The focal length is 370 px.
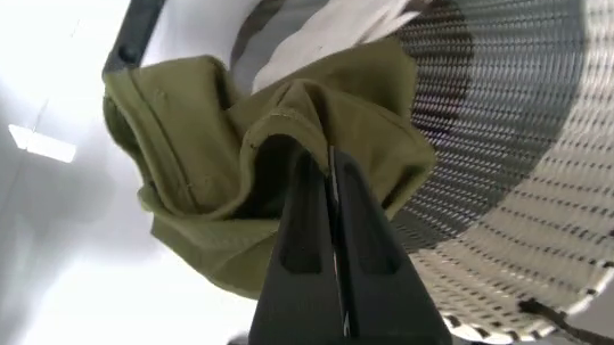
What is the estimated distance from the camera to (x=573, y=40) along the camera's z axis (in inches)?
18.97

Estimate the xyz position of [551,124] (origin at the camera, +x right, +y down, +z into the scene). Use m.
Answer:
(0.336, -0.066, 0.513)

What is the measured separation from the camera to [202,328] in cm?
66.7

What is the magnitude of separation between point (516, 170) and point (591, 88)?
145 mm

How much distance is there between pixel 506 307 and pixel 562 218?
16.0cm

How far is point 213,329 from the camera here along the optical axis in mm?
679

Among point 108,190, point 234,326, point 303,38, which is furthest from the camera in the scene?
point 234,326

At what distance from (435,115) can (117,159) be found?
519 millimetres

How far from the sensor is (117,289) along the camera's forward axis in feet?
1.894

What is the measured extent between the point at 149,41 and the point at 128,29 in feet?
0.101

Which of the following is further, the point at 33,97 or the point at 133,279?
the point at 133,279

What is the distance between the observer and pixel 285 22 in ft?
1.151

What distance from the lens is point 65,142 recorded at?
49.3 cm

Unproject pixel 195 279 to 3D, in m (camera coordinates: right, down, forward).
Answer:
(-0.198, 0.188, 0.638)

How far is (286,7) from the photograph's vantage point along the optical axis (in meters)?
0.393

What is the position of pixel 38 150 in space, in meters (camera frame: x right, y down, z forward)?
(-0.366, -0.029, 0.480)

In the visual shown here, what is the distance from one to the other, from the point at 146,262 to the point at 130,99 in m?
0.497

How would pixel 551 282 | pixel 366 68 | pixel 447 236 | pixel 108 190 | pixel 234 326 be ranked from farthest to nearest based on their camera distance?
1. pixel 234 326
2. pixel 108 190
3. pixel 447 236
4. pixel 551 282
5. pixel 366 68

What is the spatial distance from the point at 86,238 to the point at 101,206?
0.179ft

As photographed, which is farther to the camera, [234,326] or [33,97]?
[234,326]

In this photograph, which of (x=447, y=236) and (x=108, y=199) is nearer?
(x=447, y=236)

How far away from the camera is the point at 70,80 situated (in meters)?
0.477

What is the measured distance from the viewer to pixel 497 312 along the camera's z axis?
295mm
